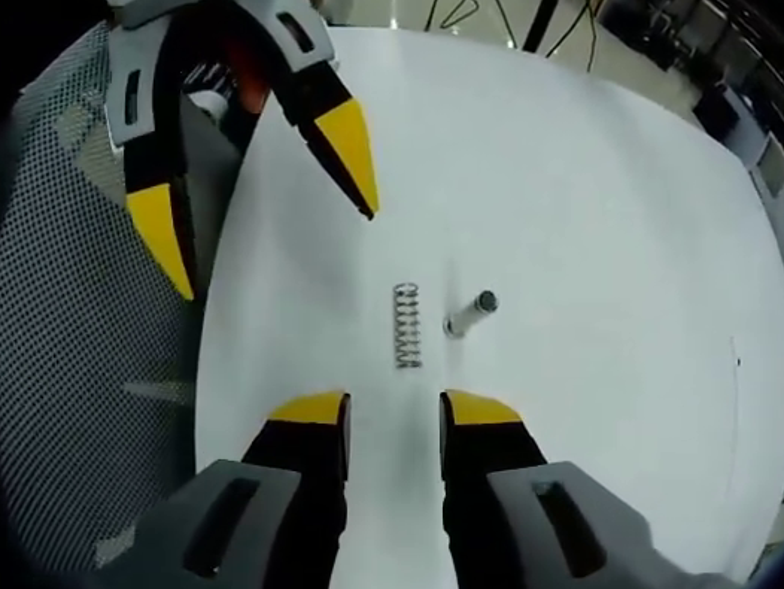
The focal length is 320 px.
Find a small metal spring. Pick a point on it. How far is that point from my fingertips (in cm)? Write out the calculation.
Where the fingertips would meet: pixel (392, 402), depth ≈ 12.5 cm
Small metal spring: pixel (406, 293), depth ≈ 20.3 cm
Forward = object depth − fingertip depth = 20.3 − 12.5 = 7.8 cm
Right of the fingertips ≈ 1.1 cm
Down from the fingertips ≈ -3.9 cm
Straight-line distance = √(forward² + right² + down²) = √(7.8² + 1.1² + (-3.9)²) = 8.8 cm
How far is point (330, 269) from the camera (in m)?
0.211
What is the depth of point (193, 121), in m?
0.195
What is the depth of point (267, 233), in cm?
22.0
